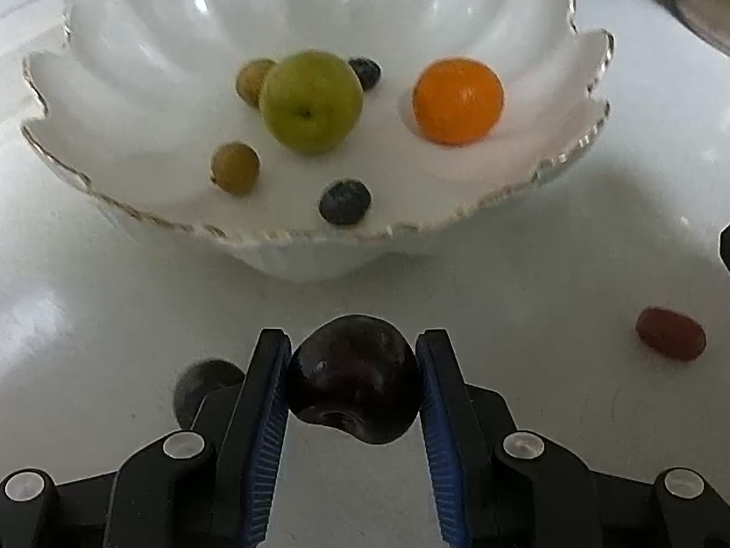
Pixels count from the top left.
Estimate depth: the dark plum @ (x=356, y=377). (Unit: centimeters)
approximately 10.0 cm
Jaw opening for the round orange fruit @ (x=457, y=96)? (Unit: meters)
approximately 0.044 m
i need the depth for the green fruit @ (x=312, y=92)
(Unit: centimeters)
approximately 23.5 cm
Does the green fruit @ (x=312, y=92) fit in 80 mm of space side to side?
yes
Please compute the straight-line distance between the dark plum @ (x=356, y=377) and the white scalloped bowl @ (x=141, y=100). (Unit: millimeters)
approximately 234 mm
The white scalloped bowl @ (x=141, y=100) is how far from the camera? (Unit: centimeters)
approximately 28.1 cm
